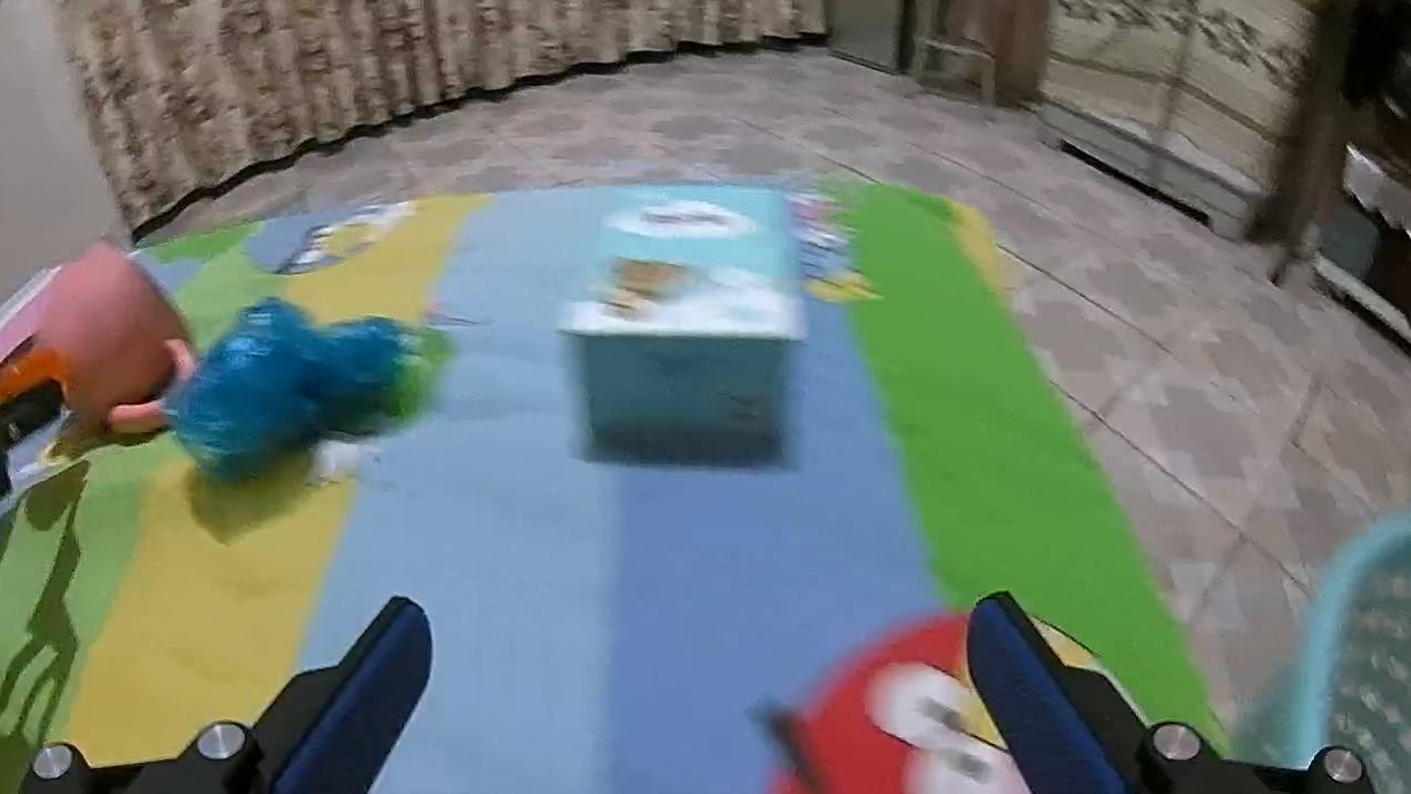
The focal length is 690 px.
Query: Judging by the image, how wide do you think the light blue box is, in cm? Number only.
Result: 7.4
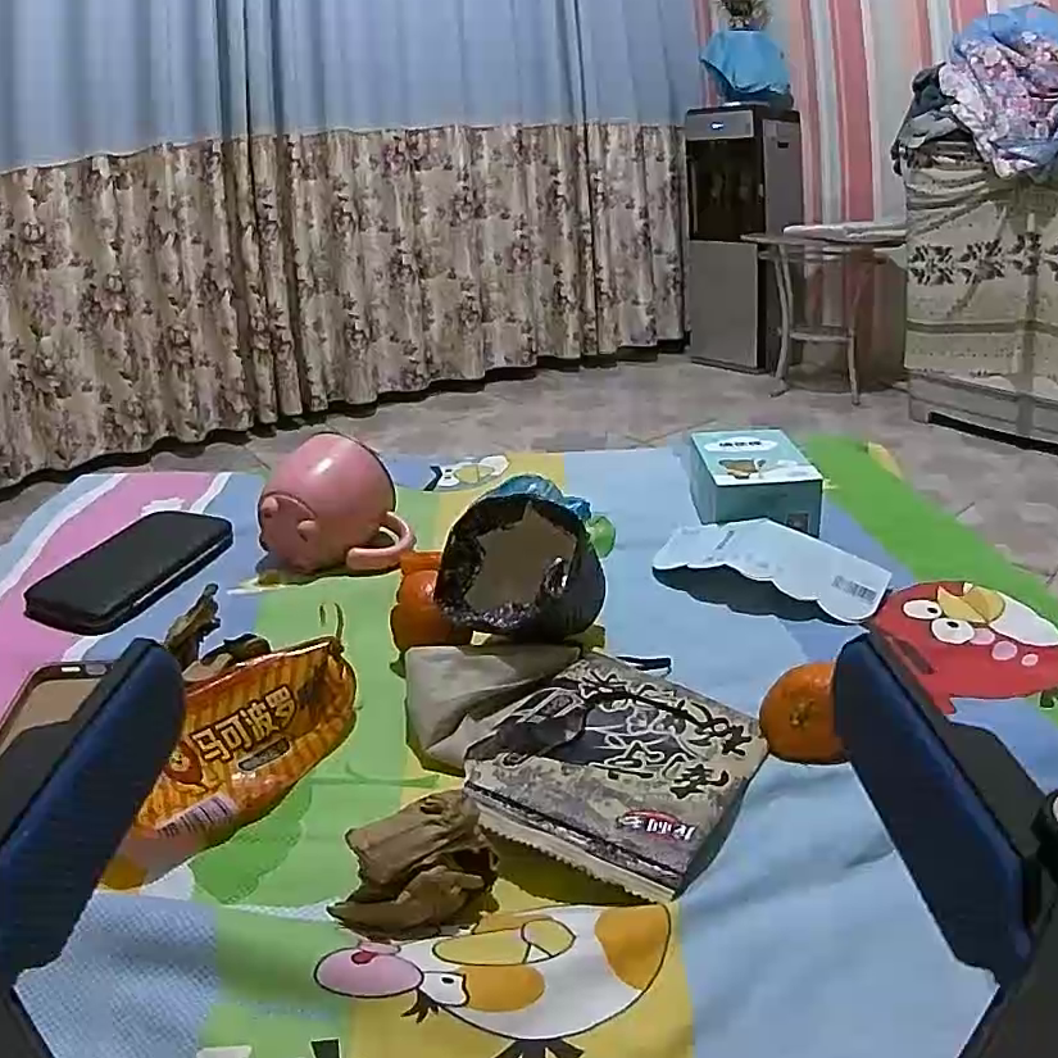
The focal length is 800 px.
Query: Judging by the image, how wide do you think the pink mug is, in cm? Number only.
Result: 8.9
